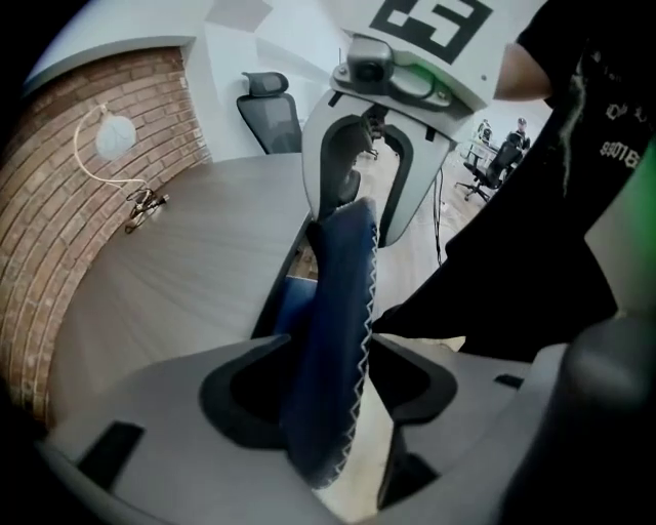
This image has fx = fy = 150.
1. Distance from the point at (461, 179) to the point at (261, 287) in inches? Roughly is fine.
Approximately 137in
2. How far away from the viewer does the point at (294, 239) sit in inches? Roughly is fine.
Approximately 8in
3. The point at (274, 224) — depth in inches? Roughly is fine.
Approximately 9in
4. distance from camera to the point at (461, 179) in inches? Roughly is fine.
Approximately 82in
